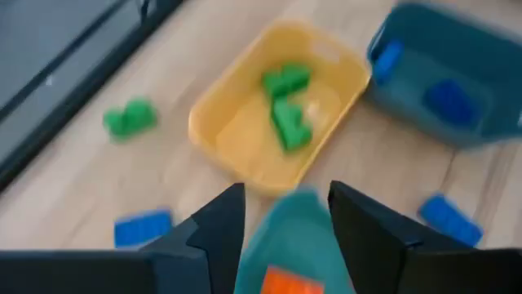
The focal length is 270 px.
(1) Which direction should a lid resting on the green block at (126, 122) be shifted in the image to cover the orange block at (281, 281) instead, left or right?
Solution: right
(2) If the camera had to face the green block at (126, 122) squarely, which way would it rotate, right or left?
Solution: left
